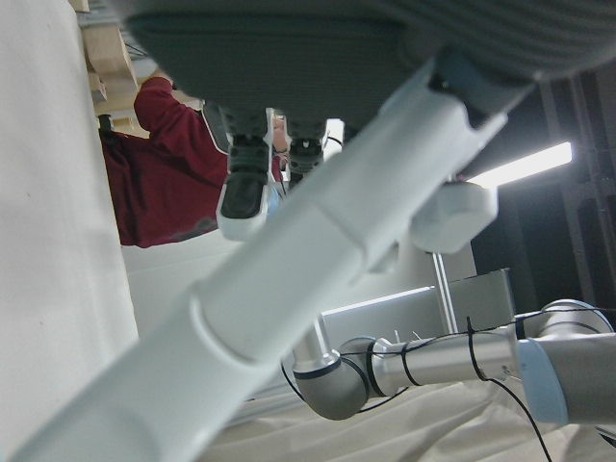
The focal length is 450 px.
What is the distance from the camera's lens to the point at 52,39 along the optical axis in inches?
36.53

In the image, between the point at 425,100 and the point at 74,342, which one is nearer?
the point at 425,100

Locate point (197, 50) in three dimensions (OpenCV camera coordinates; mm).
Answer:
(-23, -38, 93)

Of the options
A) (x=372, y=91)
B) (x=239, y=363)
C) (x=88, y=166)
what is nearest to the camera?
(x=239, y=363)

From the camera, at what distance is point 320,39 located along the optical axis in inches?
3.47

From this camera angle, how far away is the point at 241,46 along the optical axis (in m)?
0.091

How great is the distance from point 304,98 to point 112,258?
3.623ft

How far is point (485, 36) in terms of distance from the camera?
0.071m

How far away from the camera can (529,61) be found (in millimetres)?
75

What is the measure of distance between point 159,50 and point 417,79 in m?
0.055

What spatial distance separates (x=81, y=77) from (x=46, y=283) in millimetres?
726

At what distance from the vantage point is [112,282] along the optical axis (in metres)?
1.041

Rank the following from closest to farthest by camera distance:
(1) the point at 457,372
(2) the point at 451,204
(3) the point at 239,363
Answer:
(3) the point at 239,363, (2) the point at 451,204, (1) the point at 457,372

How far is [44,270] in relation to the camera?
2.117 ft

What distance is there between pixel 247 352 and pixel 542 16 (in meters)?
0.074

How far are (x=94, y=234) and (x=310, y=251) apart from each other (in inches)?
39.33

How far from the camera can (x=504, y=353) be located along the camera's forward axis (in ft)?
2.445

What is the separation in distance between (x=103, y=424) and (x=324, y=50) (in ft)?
0.263

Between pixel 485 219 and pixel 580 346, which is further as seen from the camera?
pixel 580 346

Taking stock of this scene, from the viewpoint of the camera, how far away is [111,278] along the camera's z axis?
1.038 metres

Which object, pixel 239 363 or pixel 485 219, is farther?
pixel 485 219

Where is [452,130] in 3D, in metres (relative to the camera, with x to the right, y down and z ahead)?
(0.028, -0.019, 0.086)

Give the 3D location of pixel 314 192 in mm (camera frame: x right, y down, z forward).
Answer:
(1, -7, 83)
